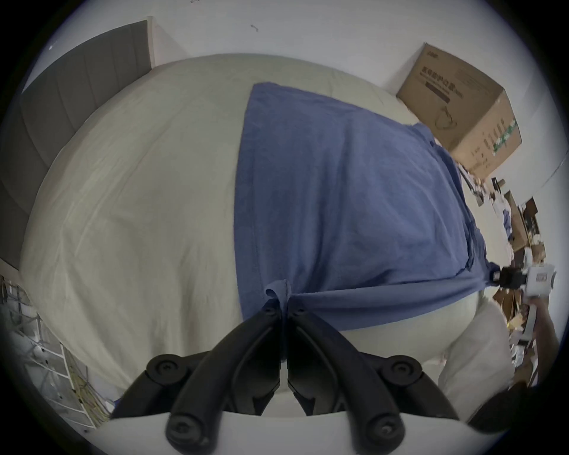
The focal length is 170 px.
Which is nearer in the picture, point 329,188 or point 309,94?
point 329,188

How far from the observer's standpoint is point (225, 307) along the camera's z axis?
5.18 inches

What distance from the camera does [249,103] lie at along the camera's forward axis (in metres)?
0.258

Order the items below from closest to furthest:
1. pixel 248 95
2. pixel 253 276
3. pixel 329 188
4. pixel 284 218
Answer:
1. pixel 253 276
2. pixel 284 218
3. pixel 329 188
4. pixel 248 95

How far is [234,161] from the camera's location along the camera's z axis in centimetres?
19.0

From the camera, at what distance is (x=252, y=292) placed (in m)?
0.140

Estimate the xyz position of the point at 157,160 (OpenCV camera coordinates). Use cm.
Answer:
(-17.2, -9.1, 17.2)

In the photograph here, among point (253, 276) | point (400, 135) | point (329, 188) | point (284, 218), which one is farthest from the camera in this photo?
point (400, 135)

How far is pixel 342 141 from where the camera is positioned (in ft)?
0.789

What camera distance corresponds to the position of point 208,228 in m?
0.152

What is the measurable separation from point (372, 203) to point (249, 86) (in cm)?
37.6

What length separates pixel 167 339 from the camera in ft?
0.354

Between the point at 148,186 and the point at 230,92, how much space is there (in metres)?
0.275

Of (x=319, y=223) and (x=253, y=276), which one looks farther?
(x=319, y=223)

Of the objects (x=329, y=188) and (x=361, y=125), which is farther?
(x=361, y=125)

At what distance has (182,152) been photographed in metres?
0.184

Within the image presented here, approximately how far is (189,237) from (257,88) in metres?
0.367

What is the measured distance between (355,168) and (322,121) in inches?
4.72

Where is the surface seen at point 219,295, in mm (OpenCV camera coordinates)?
(-58, 59, 134)

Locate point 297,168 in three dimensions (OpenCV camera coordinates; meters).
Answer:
(0.016, -0.074, 0.201)

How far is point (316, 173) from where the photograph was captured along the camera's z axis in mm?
202

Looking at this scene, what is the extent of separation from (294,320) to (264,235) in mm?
95
